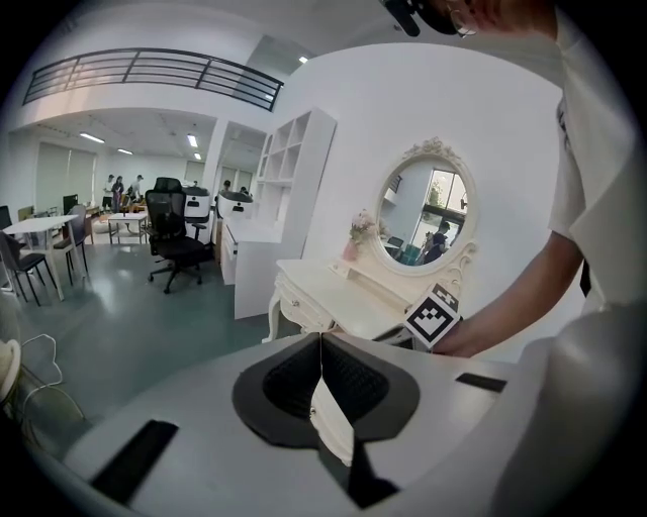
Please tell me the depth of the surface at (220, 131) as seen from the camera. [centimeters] 201.4 centimeters
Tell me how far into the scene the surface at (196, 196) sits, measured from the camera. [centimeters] 171.2 centimeters
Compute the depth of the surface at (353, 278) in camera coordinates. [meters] 0.871 meters
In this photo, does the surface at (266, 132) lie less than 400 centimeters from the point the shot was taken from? Yes
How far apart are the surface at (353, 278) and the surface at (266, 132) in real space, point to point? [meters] 3.486 meters
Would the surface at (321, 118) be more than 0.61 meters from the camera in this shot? Yes
